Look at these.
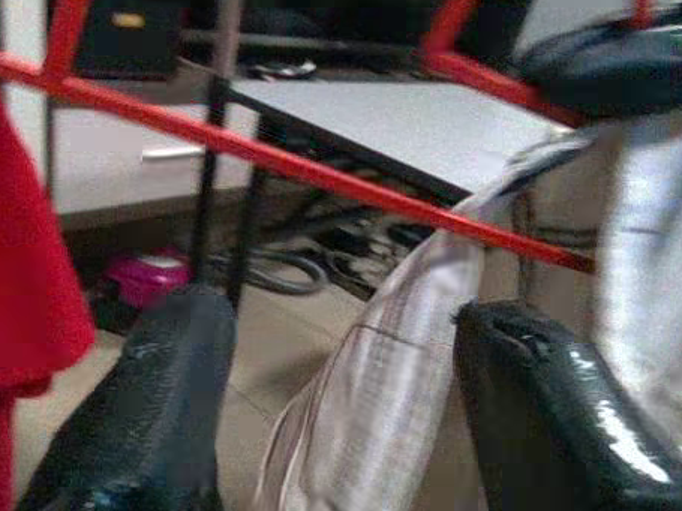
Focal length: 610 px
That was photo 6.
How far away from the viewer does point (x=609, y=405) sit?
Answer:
Estimated at 6.9 centimeters.
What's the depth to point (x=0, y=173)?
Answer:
It's 44.9 centimeters away.
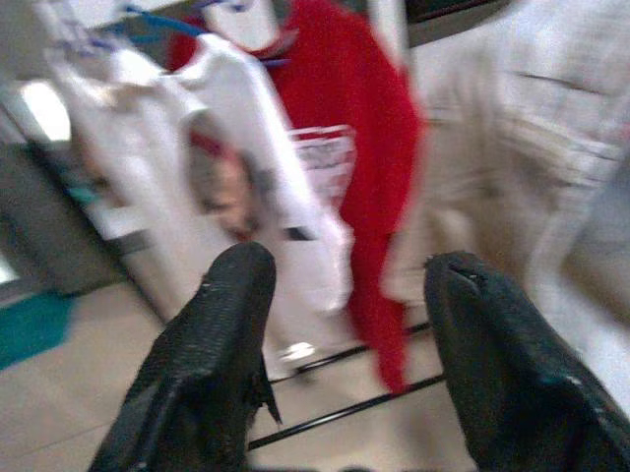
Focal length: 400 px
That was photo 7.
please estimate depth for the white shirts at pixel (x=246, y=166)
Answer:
42.9 centimeters, roughly.
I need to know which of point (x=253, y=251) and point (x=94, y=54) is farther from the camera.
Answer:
Point (x=94, y=54) is farther.
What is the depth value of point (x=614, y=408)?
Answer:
The camera is 5.9 centimeters from point (x=614, y=408).
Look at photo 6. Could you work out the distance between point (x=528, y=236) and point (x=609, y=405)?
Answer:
Estimated: 24.3 centimeters.
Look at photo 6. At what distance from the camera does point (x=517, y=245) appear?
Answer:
Estimated at 26.2 centimeters.
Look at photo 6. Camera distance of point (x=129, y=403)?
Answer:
Roughly 6.6 centimeters from the viewpoint.
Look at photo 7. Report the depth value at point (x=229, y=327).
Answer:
6.8 centimeters from the camera.
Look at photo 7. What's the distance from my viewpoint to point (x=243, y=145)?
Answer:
That's 42.2 centimeters.
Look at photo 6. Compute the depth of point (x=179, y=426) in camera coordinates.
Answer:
Estimated at 6.4 centimeters.
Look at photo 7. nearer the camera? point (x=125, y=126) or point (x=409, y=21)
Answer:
Point (x=125, y=126) is the nearer one.
